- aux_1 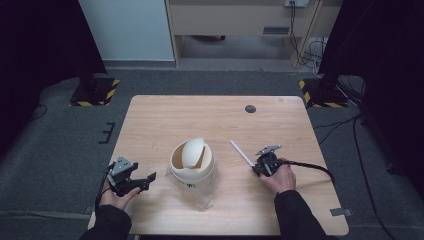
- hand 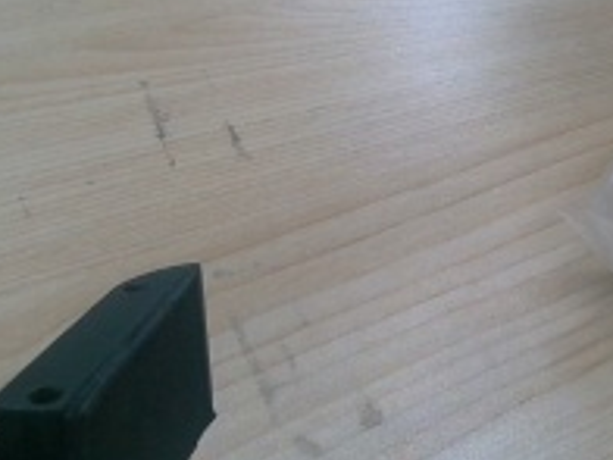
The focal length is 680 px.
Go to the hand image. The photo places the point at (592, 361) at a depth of 17.1 cm.
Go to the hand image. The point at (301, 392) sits 16.9 cm from the camera.
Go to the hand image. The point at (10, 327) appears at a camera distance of 18.3 cm.
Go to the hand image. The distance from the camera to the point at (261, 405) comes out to 16.7 cm.
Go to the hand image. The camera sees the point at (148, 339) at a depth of 8.1 cm.
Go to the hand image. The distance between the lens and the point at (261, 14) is 26.7 cm.
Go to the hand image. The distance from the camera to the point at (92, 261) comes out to 19.6 cm.
